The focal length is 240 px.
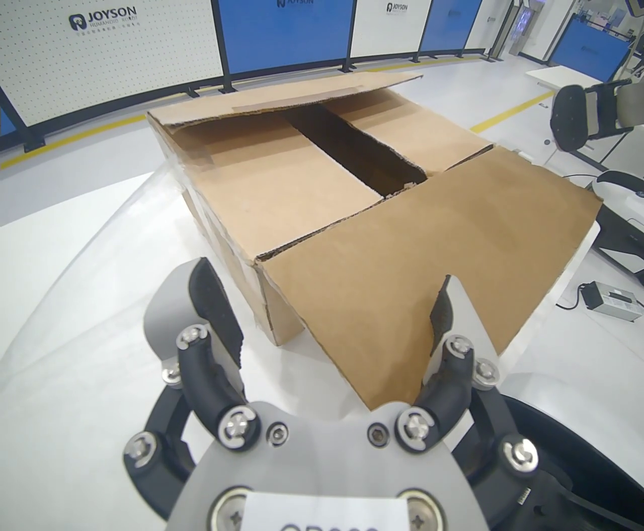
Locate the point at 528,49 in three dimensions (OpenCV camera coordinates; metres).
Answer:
(3.770, -4.080, 3.984)

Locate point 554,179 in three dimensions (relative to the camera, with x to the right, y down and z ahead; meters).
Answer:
(0.230, -0.088, 0.228)

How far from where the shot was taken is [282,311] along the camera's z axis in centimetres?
21.1

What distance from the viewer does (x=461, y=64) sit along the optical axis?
11.349 ft

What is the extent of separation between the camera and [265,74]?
86.26 inches

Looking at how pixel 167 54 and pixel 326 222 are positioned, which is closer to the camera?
pixel 326 222

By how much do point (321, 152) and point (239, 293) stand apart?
19.6 cm

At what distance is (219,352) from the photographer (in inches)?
3.36

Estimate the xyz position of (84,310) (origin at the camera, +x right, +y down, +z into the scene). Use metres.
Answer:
(-0.295, 0.054, 0.274)

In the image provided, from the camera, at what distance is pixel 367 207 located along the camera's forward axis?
0.18 m

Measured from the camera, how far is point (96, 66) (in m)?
1.46

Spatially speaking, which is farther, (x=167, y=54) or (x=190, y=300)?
(x=167, y=54)

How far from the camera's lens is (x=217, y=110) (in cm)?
20.5

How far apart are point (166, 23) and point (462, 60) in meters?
4.21

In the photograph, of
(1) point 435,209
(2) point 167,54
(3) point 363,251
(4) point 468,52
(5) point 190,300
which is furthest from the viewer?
(4) point 468,52

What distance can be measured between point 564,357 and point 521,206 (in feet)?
3.90

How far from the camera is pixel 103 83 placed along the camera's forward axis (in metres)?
1.54

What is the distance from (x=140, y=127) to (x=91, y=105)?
38.4cm

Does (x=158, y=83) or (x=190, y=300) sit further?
(x=158, y=83)

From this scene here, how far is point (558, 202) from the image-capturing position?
20.3cm

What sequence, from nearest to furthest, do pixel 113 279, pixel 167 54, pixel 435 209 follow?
pixel 435 209
pixel 113 279
pixel 167 54

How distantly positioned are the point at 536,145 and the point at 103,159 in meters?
3.47

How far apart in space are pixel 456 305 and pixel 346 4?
332.1cm
